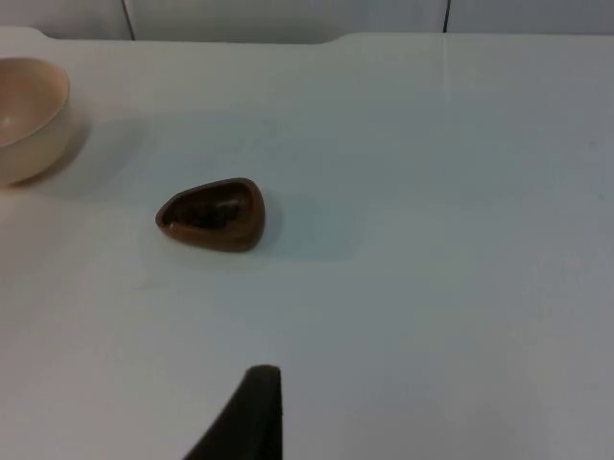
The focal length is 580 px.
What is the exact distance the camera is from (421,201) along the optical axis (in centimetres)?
54.2

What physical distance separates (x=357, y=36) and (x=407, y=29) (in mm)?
61

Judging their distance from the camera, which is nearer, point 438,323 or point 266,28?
point 438,323

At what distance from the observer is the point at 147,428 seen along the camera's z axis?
16.07 inches

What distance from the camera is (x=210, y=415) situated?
1.355ft

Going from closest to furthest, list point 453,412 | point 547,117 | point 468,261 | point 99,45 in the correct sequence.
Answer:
point 453,412, point 468,261, point 547,117, point 99,45

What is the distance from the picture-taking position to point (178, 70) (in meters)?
0.69

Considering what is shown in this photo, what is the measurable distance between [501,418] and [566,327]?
0.10 metres

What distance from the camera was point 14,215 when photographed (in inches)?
21.50

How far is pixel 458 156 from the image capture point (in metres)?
0.58

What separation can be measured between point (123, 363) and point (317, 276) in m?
0.17

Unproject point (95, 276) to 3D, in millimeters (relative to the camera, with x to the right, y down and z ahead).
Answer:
(-178, 25, 497)

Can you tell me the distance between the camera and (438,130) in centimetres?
60.8

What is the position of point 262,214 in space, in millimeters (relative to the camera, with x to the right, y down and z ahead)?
(-38, -28, 506)

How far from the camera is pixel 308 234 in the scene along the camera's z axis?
1.709 ft

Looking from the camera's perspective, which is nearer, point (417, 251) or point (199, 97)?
point (417, 251)

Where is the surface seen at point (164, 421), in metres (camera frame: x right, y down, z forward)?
(-0.099, 0.122, 0.411)

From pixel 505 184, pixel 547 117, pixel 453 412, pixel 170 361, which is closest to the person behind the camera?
pixel 453 412

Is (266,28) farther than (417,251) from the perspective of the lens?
Yes

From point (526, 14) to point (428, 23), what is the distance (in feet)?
0.37

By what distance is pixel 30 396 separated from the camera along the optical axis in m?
0.43

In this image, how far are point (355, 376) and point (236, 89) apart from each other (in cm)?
38.2

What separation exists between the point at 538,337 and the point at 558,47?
0.42 meters
